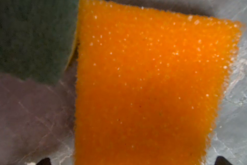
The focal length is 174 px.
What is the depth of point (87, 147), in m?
0.086
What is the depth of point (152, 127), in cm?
8.5
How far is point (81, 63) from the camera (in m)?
0.076
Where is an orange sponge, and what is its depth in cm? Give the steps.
Position in the image: (143, 102)
Opposite edges: (76, 109), (212, 131)
Size in the image = sqrt((212 - 76)**2 + (131 - 109)**2) = 138 px
Real size ~ 6.9 cm
Depth = focal length * real size / size in the image = 174 * 6.9 / 138 = 8.7 cm
